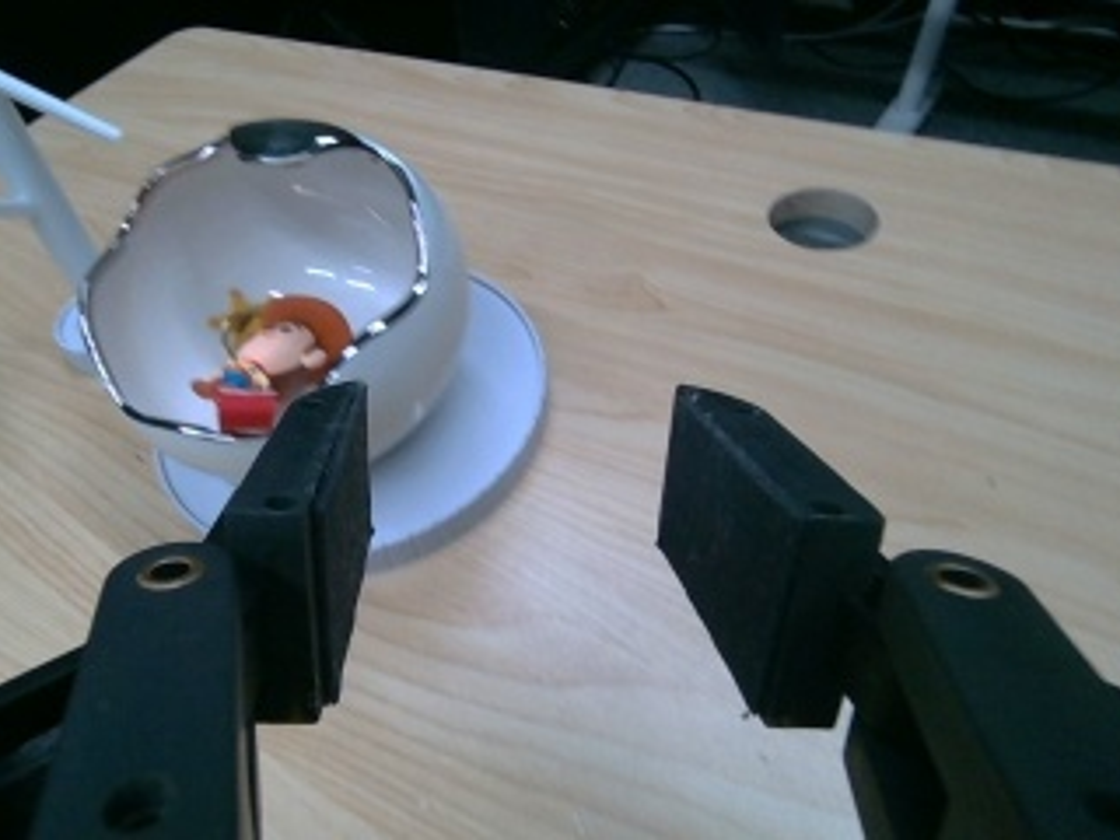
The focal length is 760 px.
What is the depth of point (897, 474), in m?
0.27
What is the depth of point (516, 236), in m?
0.39
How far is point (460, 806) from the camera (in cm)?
22.5
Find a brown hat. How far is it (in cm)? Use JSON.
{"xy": [306, 309], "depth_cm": 30.0}
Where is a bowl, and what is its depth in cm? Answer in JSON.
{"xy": [285, 218], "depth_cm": 31.9}
